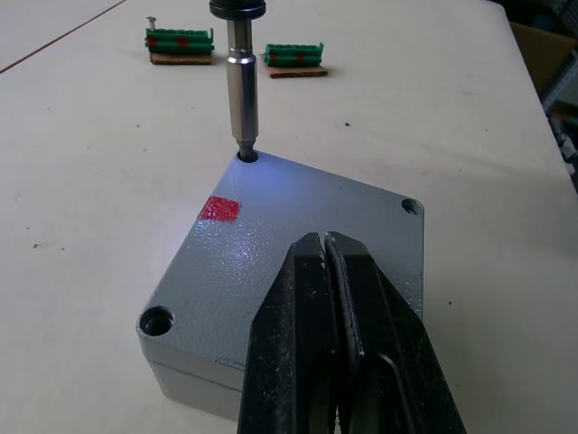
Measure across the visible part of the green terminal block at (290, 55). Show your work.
Actual size ≈ 4.5 cm
Opposite edges: (264, 56), (320, 54)
Size in the image = √((320 − 264)² + (56 − 54)²) = 56 px
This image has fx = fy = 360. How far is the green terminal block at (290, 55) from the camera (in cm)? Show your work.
Depth = focal length × actual size / size in the image = 360 × 4.5 / 56 = 28.9 cm
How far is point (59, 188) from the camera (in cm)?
17.2
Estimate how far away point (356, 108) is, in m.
0.262
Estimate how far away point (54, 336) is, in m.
0.130
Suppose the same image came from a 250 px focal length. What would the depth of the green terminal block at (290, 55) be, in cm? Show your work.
Depth = focal length × actual size / size in the image = 250 × 4.5 / 56 = 20.1 cm
